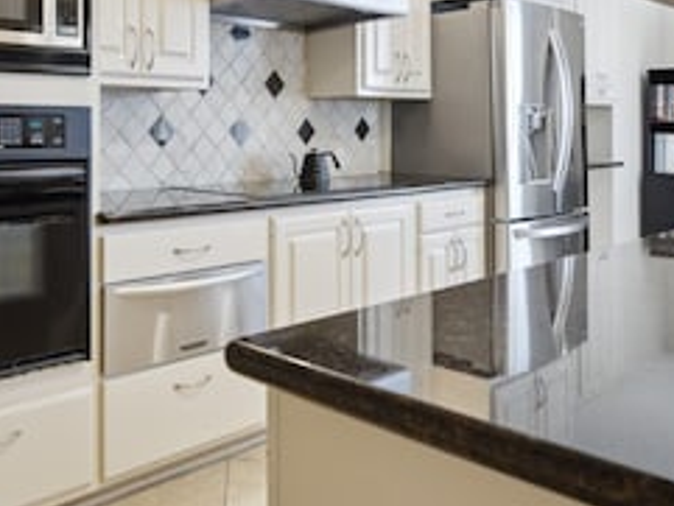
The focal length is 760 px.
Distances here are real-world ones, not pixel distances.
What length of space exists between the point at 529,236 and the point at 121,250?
2.23 meters

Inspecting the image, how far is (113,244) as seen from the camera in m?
2.11

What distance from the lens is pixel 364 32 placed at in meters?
3.30

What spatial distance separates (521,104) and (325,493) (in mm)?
3180

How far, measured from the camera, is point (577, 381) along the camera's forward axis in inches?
28.3

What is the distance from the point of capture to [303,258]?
2.74 m

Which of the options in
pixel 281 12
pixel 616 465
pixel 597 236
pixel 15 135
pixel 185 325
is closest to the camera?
pixel 616 465

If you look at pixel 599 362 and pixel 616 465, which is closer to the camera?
pixel 616 465

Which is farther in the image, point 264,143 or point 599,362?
point 264,143

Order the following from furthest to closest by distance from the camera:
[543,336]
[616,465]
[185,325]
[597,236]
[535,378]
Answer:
[597,236]
[185,325]
[543,336]
[535,378]
[616,465]

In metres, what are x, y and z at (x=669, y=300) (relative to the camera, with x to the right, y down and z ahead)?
(0.40, 0.05, 1.08)

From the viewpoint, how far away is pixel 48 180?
6.22 feet

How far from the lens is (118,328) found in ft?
7.07

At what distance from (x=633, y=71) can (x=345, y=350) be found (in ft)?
18.7

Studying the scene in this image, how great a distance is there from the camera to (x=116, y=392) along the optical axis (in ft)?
7.16

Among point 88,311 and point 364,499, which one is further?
point 88,311

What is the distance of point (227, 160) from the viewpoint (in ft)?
10.3

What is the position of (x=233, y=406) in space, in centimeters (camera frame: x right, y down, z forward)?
(-36, 49, 258)

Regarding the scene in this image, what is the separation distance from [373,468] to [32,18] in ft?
5.10

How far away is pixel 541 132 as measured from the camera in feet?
12.7

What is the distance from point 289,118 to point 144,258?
1.40 meters

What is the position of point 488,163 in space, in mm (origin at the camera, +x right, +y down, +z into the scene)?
(644, -427, 3653)

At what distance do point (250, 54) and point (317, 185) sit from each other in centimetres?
64
